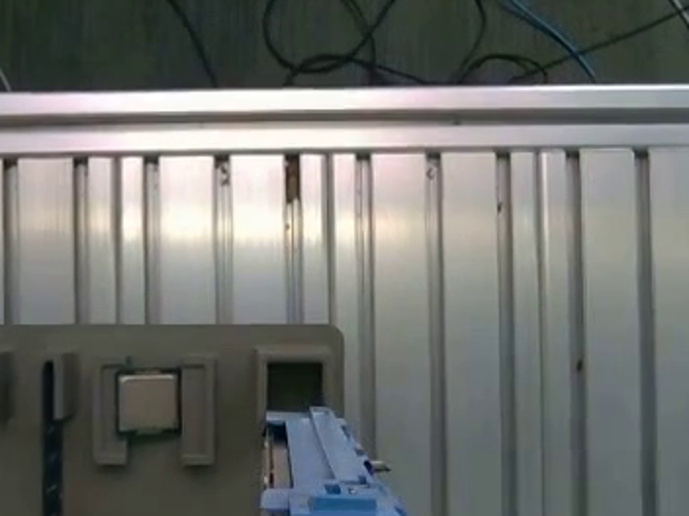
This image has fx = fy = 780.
Query: Depth estimate for point (619, 51), please. Measure in cm. Just the number.
Result: 136.4
Query: Depth estimate for point (351, 255), please. Measure in cm. Just the number.
Result: 44.3
Query: Depth estimate for point (574, 12), please. Measure in cm. Just the number.
Result: 136.0
Query: Depth estimate for point (65, 350), please. Measure in cm. Just the number.
Result: 41.0
Query: Depth estimate for point (233, 513), please. Measure in cm. Just the number.
Result: 41.4
Query: Depth estimate for point (468, 184), please. Measure in cm. Just the number.
Result: 45.3
Query: Guess how far point (603, 346) is from the lens. Measure in cm. Just the number.
Result: 45.2
